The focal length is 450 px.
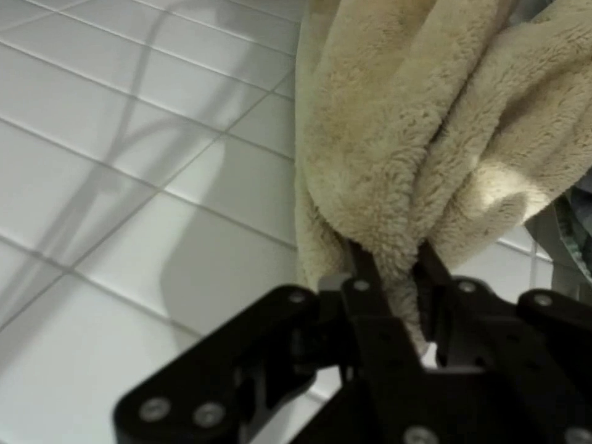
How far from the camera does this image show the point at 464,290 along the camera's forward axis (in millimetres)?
125

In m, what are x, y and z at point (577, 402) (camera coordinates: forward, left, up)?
(0.075, -0.048, -0.031)

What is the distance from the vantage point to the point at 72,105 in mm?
340

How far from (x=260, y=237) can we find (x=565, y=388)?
0.670ft

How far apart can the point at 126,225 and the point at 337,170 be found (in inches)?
5.80

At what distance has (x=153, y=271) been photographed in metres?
0.247

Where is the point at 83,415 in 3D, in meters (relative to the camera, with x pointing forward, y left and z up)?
(0.194, 0.089, -0.082)

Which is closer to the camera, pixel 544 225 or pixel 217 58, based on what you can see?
pixel 544 225

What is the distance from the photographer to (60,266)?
0.243m

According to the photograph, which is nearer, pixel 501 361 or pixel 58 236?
pixel 501 361

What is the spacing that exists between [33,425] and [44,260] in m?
0.088

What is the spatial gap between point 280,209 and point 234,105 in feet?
0.395

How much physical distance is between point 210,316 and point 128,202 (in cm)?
9.7

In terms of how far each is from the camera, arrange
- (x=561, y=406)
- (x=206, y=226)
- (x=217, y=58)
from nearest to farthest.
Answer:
(x=561, y=406) < (x=206, y=226) < (x=217, y=58)

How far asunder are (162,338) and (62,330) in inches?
1.83

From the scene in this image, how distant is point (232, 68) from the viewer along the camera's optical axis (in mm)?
402

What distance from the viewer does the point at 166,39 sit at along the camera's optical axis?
1.390 feet

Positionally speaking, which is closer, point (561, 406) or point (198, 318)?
point (561, 406)

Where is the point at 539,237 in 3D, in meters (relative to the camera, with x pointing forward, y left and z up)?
(0.299, -0.164, -0.010)

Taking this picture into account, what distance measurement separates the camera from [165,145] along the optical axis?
0.321m

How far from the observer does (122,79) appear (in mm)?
370

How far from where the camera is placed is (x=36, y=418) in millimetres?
191

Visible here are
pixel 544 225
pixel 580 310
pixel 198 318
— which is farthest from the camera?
pixel 544 225
